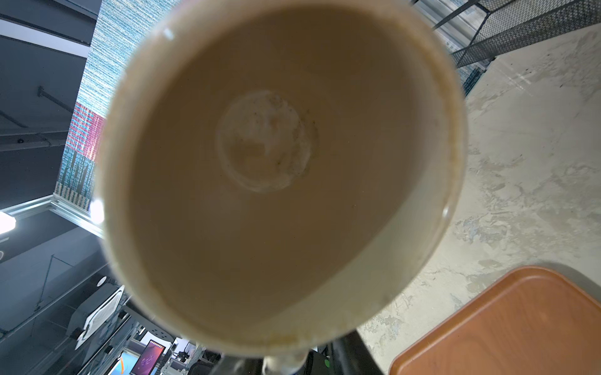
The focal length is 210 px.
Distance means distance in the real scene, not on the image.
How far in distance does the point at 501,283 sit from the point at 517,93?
343 mm

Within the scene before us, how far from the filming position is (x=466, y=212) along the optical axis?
0.365m

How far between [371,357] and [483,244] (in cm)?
36.2

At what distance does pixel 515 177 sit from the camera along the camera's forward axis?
320mm

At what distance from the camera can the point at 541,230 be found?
262mm

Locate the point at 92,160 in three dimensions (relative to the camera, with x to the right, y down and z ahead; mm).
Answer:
(-654, -72, 674)

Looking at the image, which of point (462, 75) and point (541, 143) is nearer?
point (541, 143)

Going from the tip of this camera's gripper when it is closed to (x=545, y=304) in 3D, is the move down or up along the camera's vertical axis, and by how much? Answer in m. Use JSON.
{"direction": "down", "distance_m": 0.069}

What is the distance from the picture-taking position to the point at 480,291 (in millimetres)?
288

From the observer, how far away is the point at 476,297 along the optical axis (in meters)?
0.276

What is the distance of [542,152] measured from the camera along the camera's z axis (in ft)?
0.995

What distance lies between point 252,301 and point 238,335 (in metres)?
0.013

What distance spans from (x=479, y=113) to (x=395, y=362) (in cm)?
48.8

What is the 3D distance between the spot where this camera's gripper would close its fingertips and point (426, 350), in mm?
338

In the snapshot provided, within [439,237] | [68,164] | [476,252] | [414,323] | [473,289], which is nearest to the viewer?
[439,237]

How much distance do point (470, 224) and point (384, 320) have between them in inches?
9.00

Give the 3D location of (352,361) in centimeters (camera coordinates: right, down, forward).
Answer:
(1.6, 4.7, 6.0)

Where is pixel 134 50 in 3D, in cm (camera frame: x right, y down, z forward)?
(-45.0, -34.8, 58.3)

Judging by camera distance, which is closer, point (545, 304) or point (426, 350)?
point (545, 304)

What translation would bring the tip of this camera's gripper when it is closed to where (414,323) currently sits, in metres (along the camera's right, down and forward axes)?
(0.196, 0.166, 0.257)

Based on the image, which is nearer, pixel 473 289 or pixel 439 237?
pixel 439 237

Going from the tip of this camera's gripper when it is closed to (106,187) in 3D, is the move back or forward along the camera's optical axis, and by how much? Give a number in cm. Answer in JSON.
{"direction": "back", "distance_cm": 4.8}

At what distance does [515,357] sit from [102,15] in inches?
40.18

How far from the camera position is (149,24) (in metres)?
0.568

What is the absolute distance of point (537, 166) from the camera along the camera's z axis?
30.1 centimetres

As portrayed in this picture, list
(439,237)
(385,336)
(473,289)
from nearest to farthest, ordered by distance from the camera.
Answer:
(439,237) < (473,289) < (385,336)

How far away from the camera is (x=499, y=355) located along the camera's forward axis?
237mm
